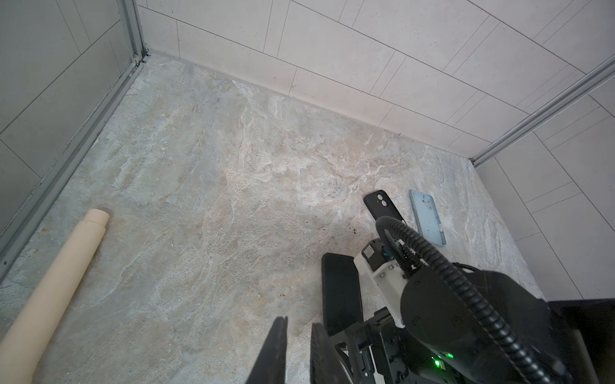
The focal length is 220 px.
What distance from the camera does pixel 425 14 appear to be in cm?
51.1

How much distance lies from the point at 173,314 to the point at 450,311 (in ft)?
1.067

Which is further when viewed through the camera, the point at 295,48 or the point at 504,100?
the point at 504,100

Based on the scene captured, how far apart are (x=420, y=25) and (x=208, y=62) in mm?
551

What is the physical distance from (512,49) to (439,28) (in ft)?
0.708

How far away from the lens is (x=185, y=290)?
318 mm

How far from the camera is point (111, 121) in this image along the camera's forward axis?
0.408m

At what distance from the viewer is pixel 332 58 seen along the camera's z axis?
58.1cm

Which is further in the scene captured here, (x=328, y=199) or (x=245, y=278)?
(x=328, y=199)

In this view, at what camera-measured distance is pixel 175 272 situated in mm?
326

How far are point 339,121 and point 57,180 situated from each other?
64.1 centimetres

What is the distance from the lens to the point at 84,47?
1.343 ft

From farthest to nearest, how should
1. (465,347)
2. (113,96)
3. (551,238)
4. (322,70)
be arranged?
(551,238) → (322,70) → (113,96) → (465,347)

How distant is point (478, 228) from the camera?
0.643 metres

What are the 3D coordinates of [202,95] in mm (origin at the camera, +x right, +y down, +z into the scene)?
(-228, -249, 522)

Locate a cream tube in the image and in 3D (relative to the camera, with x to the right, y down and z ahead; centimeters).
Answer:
(56, 286), at (-28.1, 8.8, 25.1)

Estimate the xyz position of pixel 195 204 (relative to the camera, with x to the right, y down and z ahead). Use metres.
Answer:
(-0.182, -0.001, 0.386)

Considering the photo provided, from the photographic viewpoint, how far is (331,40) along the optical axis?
0.549 m
